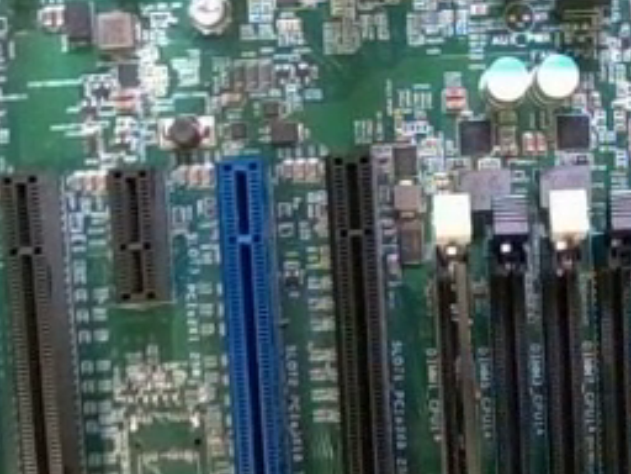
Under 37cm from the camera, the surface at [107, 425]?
Yes
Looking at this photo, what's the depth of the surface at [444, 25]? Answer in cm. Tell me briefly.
The depth of the surface at [444, 25] is 19cm.
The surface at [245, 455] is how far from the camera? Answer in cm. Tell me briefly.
The camera is separated from the surface at [245, 455] by 18cm.
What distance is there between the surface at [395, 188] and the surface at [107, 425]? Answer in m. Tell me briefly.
Measured in 3D, the distance from the surface at [395, 188] to the surface at [107, 425] is 0.07m.
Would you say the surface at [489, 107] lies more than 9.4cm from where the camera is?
Yes
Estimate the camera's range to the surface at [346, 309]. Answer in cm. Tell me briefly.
In camera coordinates, the surface at [346, 309] has a depth of 18cm.
